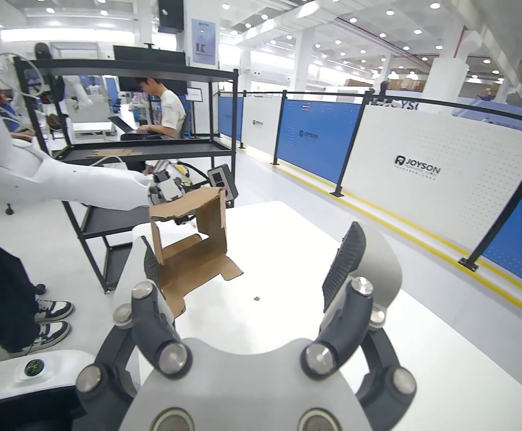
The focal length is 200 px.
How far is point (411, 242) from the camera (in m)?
1.701
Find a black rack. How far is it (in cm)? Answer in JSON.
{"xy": [100, 222], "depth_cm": 96.6}
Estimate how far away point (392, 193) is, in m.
1.908
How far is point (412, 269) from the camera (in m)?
1.421
